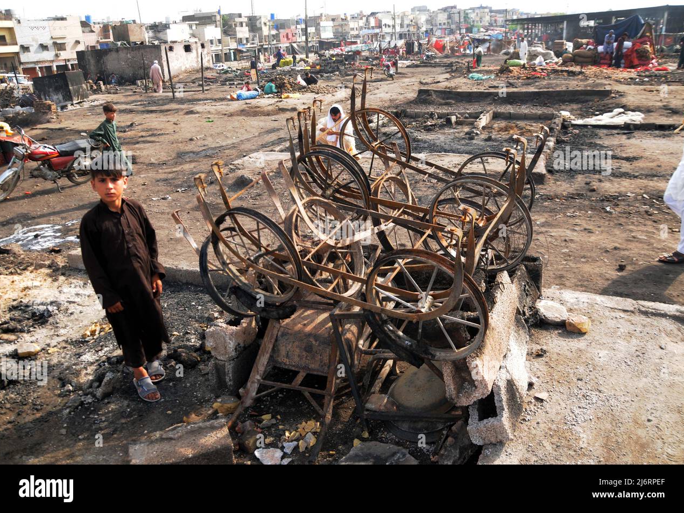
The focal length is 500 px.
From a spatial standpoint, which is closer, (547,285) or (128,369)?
(128,369)

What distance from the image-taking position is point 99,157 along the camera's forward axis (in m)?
8.08

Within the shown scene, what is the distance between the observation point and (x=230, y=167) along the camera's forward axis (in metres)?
9.30

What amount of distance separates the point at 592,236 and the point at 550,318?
258cm

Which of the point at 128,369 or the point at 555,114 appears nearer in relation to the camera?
the point at 128,369

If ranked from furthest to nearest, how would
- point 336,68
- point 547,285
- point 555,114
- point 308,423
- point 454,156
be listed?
point 336,68, point 555,114, point 454,156, point 547,285, point 308,423

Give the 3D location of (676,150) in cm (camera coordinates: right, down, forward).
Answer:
(635, -200, 941)

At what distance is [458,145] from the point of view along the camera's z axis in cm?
1077

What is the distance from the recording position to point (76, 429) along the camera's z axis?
3370mm

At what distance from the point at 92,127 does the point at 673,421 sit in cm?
1589

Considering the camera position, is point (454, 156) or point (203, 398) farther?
point (454, 156)

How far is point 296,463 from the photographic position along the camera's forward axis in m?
3.05

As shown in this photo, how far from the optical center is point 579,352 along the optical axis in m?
3.70

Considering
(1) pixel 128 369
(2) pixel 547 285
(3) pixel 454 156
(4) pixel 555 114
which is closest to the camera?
(1) pixel 128 369

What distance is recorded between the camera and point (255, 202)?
302 inches

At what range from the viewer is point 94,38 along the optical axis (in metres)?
45.6

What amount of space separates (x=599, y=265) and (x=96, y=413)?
499 centimetres

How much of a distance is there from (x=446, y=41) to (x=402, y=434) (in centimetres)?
4638

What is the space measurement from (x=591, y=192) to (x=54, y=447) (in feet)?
24.7

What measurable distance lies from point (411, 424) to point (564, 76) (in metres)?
20.4

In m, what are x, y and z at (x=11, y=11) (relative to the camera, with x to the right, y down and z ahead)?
(-31.37, -23.21, 46.95)

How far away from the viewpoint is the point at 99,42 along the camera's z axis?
4430 cm

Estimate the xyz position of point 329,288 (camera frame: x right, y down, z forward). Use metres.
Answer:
(-0.09, 0.22, 3.42)
